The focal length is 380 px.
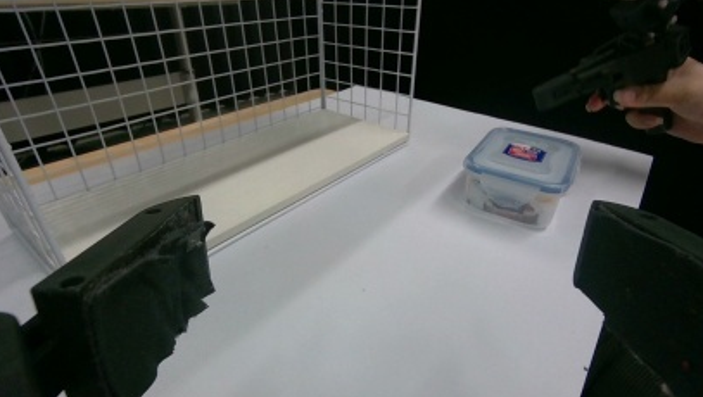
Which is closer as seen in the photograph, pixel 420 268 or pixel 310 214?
pixel 420 268

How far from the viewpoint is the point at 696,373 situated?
6.3 cm

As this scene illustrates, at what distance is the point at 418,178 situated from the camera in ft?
1.396

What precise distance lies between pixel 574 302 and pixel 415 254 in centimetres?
12.0

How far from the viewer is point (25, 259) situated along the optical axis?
0.300m

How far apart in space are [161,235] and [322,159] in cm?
35.8

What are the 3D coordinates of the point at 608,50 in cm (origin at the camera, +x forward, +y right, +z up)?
(39.6, 27.6, 15.8)

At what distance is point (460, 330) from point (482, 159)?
0.558 feet

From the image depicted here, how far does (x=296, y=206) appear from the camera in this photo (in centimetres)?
36.9

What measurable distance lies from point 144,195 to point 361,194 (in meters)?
0.211

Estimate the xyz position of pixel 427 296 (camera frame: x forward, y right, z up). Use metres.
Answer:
(0.273, 0.056, -0.071)

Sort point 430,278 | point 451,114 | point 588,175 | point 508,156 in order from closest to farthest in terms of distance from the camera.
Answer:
1. point 430,278
2. point 508,156
3. point 588,175
4. point 451,114

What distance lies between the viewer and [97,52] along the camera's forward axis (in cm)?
42.1

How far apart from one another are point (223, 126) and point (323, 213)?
245 mm

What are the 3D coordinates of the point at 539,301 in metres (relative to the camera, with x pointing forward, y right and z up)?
(0.268, 0.136, -0.074)

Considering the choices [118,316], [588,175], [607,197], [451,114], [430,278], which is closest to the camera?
[118,316]

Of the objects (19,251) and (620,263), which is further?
(19,251)

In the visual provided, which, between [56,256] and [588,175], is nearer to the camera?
[56,256]

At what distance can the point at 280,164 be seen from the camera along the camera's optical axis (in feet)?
1.371

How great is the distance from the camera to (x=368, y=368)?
0.727 feet

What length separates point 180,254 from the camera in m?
0.082

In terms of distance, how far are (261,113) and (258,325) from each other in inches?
15.78

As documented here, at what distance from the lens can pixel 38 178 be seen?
399 millimetres
